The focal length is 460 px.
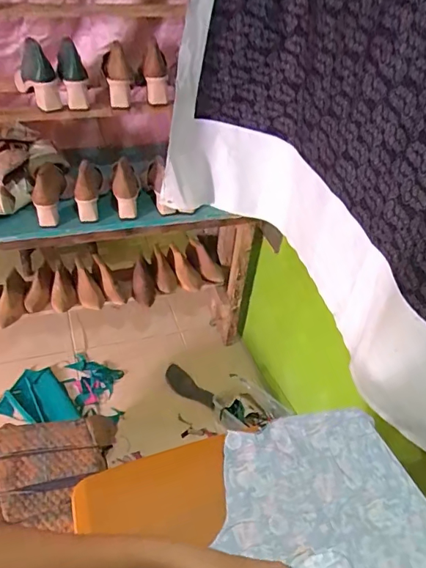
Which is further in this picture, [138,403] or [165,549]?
[138,403]

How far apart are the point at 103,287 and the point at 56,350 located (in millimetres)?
327

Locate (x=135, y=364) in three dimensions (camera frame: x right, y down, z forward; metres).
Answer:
(-0.285, 0.300, 1.684)

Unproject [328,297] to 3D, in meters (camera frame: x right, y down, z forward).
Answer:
(0.273, 0.036, 1.104)

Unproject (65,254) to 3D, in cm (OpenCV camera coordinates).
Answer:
(-65.9, -12.3, 211.2)

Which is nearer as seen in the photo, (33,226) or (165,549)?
(165,549)

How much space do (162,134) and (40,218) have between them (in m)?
0.466

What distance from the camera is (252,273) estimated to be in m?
1.551

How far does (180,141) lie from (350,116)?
0.519 meters

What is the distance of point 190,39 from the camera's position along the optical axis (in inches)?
44.42

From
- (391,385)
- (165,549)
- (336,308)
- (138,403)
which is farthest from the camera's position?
(138,403)

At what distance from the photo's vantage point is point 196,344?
178.5cm

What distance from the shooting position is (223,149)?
4.298ft

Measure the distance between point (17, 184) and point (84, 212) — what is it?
0.584ft

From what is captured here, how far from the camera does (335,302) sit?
105.4 centimetres

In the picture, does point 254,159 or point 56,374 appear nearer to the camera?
point 254,159

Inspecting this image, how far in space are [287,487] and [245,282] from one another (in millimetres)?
993

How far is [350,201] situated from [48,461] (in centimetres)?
92.6

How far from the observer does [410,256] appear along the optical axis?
2.515 ft

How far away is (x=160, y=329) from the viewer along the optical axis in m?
1.834

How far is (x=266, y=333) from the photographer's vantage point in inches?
65.67

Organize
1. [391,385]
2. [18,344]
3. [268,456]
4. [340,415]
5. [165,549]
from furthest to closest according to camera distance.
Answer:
[18,344]
[391,385]
[340,415]
[268,456]
[165,549]

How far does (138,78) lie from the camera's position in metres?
1.233
